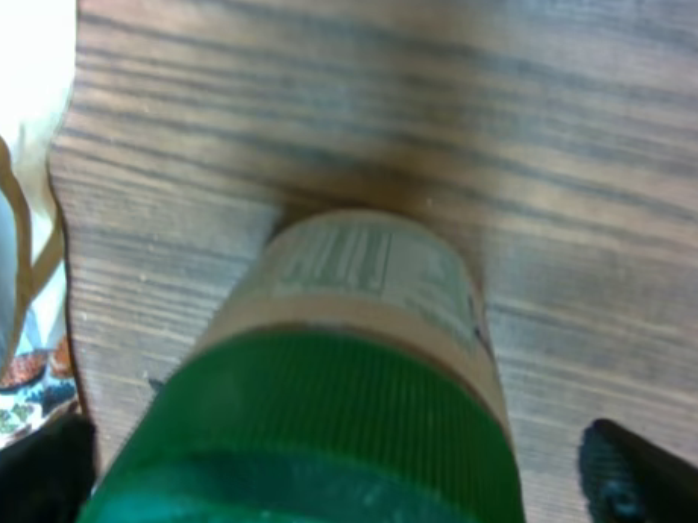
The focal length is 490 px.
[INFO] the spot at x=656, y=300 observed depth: 5in
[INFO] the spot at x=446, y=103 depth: 5in
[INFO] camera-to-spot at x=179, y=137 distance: 5in
